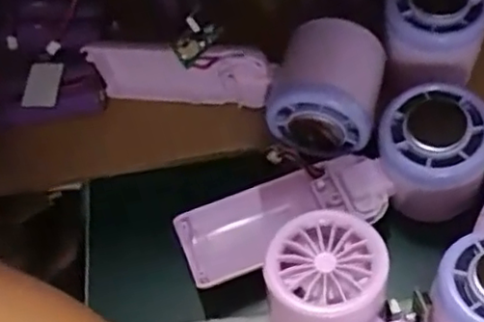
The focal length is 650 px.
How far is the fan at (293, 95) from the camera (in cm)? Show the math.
Endpoints: (108, 97), (384, 66)
Actual span ≈ 15.2 cm
Apparent span = √((384 − 108)² + (97 − 66)²) = 278 px
Depth = focal length × actual span ÷ apparent span = 650 × 15.2 ÷ 278 = 35.5 cm
